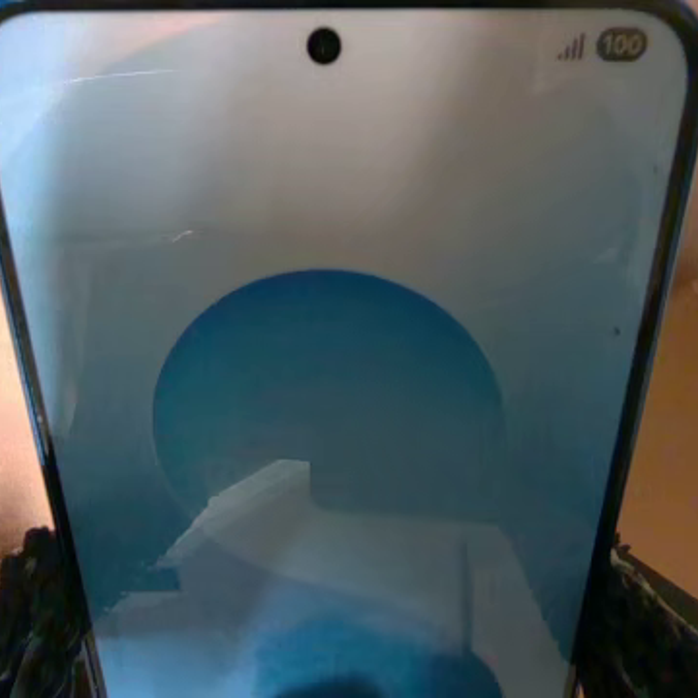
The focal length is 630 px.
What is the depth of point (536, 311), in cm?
7.3
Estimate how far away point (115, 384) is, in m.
0.078
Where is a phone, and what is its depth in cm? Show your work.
Pixel: (332, 200)
Opposite edges: (16, 348), (652, 348)
Apparent span = 652 - 16 = 636 px
True span ~ 7.6 cm
Depth = focal length * true span / apparent span = 630 * 7.6 / 636 = 7.5 cm
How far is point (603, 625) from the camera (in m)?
0.087
